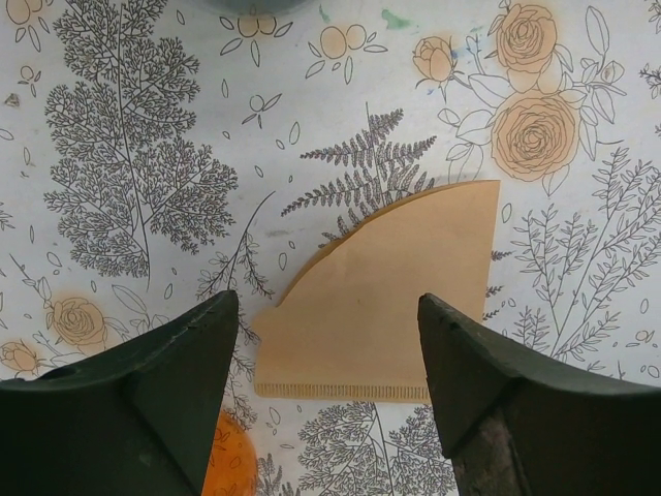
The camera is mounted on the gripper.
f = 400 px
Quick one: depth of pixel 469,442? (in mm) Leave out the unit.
96
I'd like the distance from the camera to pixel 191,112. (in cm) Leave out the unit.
17.8
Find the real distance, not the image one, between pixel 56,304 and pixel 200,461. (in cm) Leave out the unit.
14.1
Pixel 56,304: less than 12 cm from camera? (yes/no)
No.
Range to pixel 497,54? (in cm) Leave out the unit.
17.3
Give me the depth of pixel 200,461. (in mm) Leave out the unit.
110
